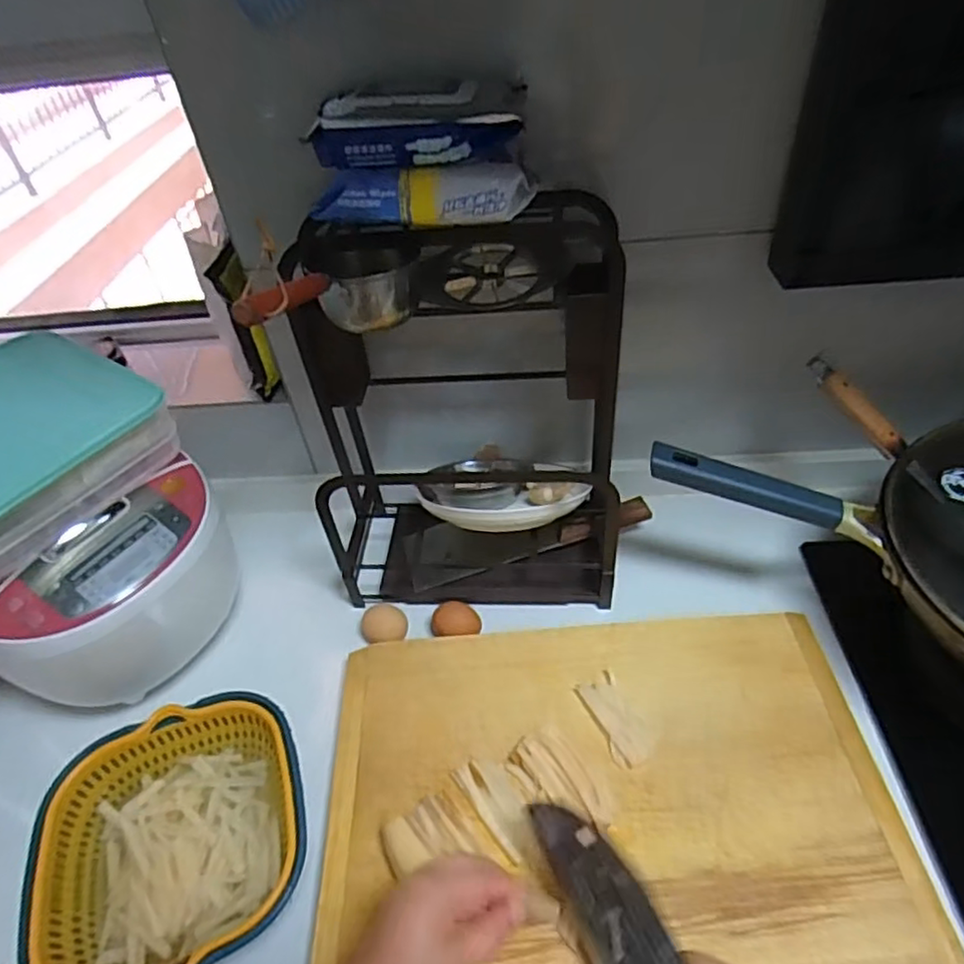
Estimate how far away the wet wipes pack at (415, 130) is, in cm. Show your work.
Edges: (305, 137), (523, 124)
True size ≈ 17.1 cm
Size in pixels = sqrt((523 - 305)^2 + (137 - 124)^2) = 218 px
Focal length ≈ 640 px
Depth = focal length * true size / size in pixels = 640 * 17.1 / 218 = 50.2 cm
